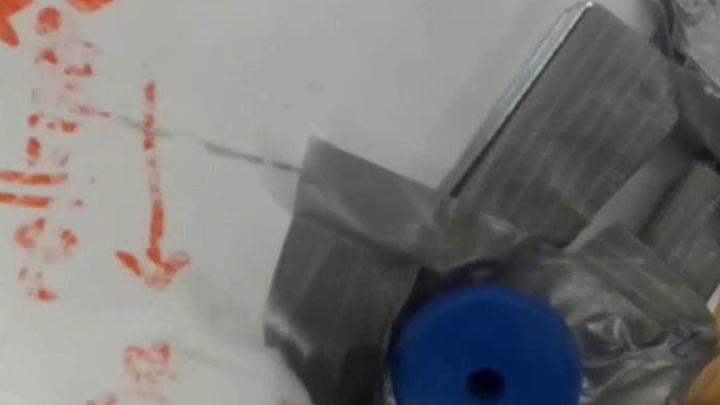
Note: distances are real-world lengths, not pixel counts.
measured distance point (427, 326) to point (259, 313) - 0.04 m
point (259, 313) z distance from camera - 0.16 m
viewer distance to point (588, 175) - 0.15 m
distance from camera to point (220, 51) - 0.15 m
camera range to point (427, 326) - 0.15 m
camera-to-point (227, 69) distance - 0.15 m
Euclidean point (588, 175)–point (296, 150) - 0.06 m
